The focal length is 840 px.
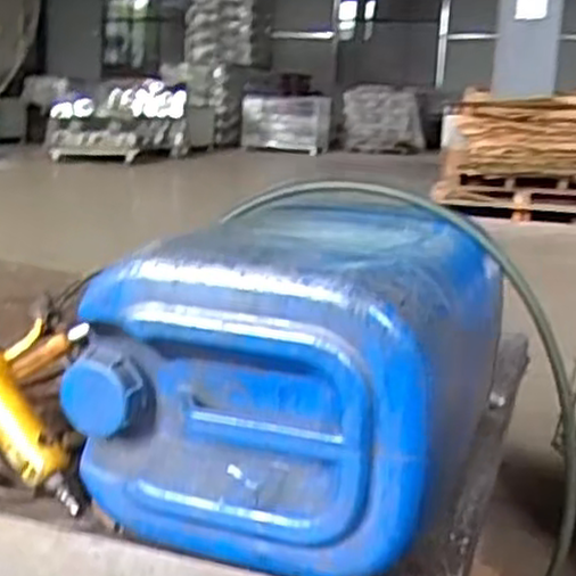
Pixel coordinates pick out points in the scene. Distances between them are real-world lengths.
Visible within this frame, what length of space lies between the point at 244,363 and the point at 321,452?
0.288 feet

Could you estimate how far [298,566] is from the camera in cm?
62.3

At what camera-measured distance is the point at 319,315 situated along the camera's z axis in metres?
0.580

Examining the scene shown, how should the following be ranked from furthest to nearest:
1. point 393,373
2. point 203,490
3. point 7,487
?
point 7,487
point 203,490
point 393,373

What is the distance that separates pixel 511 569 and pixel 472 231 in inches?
31.56

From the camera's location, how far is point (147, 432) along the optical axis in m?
0.676

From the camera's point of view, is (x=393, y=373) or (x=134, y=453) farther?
(x=134, y=453)

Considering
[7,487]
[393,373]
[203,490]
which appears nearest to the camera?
[393,373]

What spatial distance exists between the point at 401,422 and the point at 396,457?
0.076ft

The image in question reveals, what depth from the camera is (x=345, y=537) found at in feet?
1.977

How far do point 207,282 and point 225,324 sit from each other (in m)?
0.035

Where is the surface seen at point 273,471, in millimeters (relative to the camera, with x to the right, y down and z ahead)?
(-12, 138, 639)

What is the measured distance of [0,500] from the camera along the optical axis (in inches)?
28.31

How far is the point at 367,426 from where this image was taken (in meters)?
0.578

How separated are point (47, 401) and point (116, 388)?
0.325 metres

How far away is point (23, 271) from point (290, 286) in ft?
3.502

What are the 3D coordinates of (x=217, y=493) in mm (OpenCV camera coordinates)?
(-53, 154, 635)

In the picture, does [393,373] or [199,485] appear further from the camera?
[199,485]

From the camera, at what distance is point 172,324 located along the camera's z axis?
60.9 centimetres

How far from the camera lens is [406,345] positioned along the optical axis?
0.580 metres

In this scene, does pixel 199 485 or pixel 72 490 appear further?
pixel 72 490

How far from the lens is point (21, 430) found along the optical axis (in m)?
0.731

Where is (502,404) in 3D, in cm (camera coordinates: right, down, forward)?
(24.8, 13.6, 102.1)
